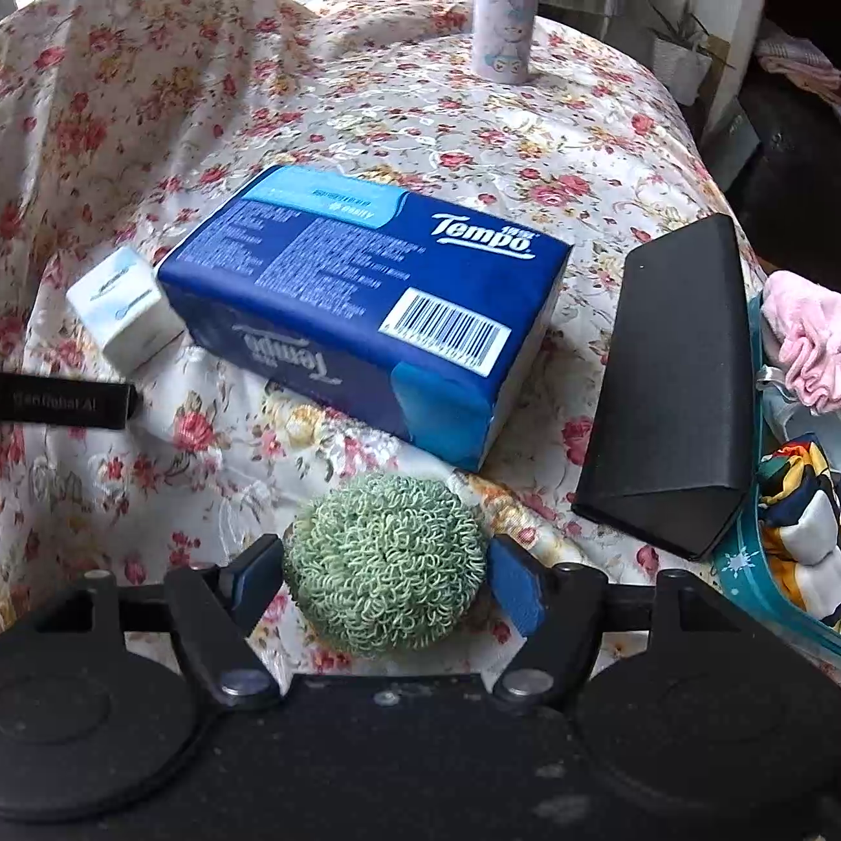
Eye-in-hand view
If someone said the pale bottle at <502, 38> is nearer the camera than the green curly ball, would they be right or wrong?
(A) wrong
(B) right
A

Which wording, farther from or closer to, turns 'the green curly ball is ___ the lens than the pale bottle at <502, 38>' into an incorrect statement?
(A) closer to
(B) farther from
B

